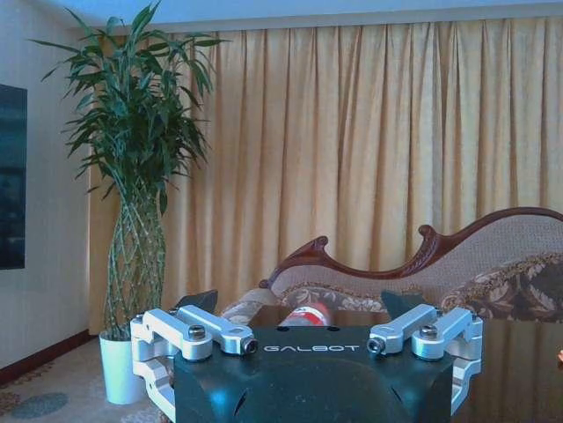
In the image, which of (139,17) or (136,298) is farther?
(136,298)

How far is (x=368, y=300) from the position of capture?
167.2 centimetres

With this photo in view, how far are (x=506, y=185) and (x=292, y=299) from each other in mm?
1720

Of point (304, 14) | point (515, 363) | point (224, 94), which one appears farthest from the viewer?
point (224, 94)

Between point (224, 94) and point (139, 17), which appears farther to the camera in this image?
point (224, 94)

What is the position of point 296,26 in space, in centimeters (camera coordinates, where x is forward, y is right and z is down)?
(246.7, 9.9, -135.3)

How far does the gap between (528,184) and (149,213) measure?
7.960 feet

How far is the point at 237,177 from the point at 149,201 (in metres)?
0.762

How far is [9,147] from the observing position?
178.1 cm

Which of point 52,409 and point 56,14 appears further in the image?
point 56,14

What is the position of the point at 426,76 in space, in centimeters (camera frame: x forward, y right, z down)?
(235.1, 97.7, -95.4)

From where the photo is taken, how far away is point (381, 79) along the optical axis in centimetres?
240.3

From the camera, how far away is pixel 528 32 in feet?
7.581

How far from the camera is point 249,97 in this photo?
8.288ft

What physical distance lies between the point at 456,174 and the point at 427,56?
0.830m

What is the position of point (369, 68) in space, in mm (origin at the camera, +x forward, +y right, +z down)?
(2431, 606, -1040)

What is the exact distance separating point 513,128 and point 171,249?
2538mm

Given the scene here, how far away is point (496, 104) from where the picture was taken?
2335 mm

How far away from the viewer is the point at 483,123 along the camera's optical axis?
92.38 inches

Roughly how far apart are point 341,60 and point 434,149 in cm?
89.6

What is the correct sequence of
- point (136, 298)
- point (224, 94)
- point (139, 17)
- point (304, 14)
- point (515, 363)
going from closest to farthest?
1. point (515, 363)
2. point (139, 17)
3. point (136, 298)
4. point (304, 14)
5. point (224, 94)

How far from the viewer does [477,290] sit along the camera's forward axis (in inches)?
62.08

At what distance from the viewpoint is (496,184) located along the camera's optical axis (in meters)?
2.336
